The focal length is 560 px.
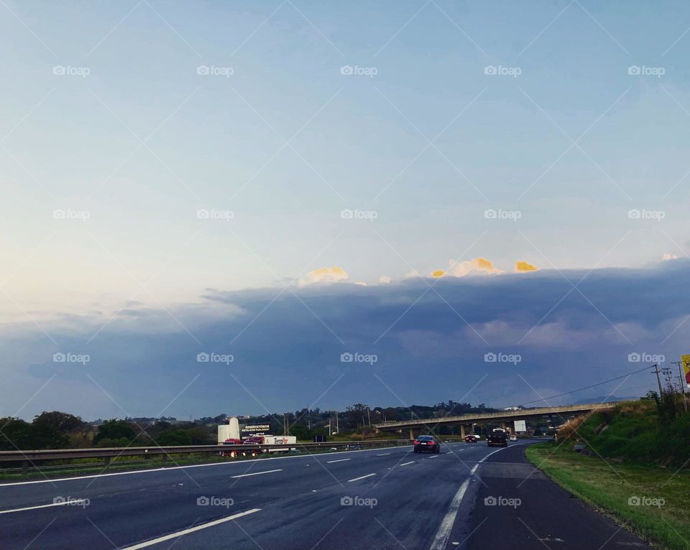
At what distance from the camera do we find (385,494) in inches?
607

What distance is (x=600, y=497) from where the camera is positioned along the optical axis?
51.2 feet

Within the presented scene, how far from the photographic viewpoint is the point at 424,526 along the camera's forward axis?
10.6 metres

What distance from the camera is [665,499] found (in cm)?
1541

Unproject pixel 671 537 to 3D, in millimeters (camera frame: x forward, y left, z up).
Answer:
(9742, -5717, -4597)

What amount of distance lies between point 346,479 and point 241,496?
21.2 ft

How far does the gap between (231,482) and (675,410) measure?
2472cm

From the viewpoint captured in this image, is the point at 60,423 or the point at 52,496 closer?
the point at 52,496

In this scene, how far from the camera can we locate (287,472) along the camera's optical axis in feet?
71.4

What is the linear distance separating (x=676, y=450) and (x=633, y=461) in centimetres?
516

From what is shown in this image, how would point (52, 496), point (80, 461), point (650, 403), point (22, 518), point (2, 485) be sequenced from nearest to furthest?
point (22, 518) < point (52, 496) < point (2, 485) < point (80, 461) < point (650, 403)

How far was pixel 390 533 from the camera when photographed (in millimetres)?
9773

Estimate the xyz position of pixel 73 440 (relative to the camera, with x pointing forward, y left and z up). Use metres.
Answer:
(56.56, 27.57, -16.83)

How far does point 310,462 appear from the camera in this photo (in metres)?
28.9

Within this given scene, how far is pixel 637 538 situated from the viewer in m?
9.96

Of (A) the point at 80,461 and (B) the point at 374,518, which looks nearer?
(B) the point at 374,518

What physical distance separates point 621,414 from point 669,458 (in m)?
24.9

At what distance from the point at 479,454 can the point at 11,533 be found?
42.6 m

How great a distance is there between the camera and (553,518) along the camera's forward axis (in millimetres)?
12156

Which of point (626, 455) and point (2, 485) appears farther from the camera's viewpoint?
point (626, 455)

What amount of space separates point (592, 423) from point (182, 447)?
48304mm

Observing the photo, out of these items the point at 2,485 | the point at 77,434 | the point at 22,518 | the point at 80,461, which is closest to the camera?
the point at 22,518

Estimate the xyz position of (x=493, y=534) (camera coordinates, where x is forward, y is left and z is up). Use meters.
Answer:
(9.98, -2.66, -4.66)
